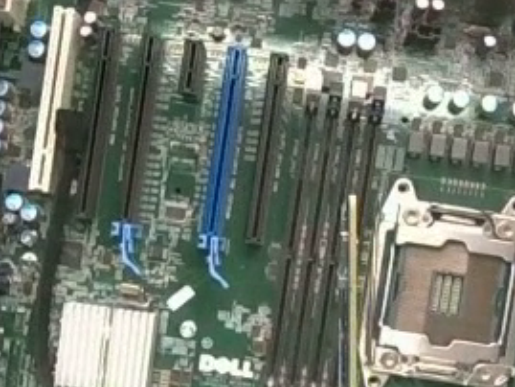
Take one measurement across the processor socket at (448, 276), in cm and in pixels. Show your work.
True size: about 8.4 cm
Opposite edges: (433, 380), (459, 207)
Apparent size = sqrt((459 - 433)^2 + (380 - 207)^2) = 175 px
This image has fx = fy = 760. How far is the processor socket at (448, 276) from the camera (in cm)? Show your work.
Depth = focal length * true size / apparent size = 760 * 8.4 / 175 = 36.5 cm
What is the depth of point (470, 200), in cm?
36.4
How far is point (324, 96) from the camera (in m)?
0.36
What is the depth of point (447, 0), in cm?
36.1
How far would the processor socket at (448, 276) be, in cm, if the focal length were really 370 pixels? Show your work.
Depth = focal length * true size / apparent size = 370 * 8.4 / 175 = 17.8 cm
